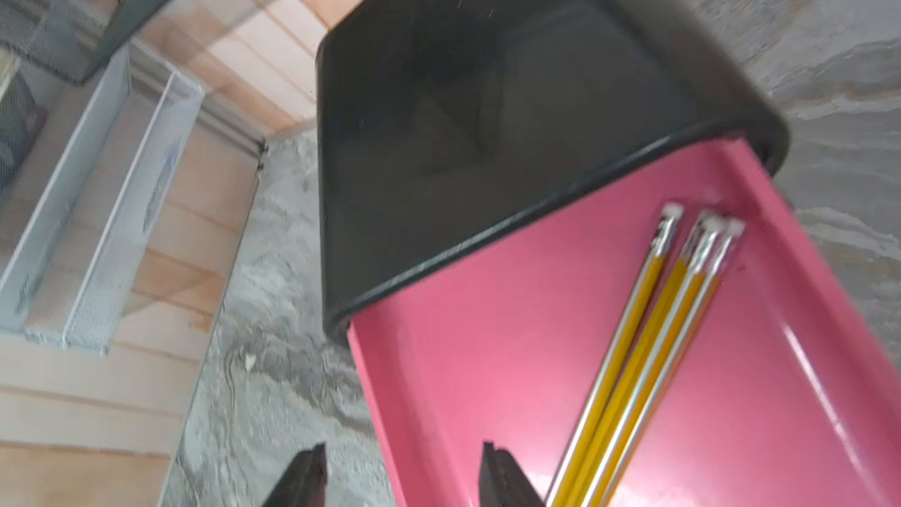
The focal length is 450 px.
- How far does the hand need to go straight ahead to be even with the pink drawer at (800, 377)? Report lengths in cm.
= 5.4
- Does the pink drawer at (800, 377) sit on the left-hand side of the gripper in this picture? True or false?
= false
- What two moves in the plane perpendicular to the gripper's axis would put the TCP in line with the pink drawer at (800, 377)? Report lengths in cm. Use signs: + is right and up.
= 13.5, -2.8
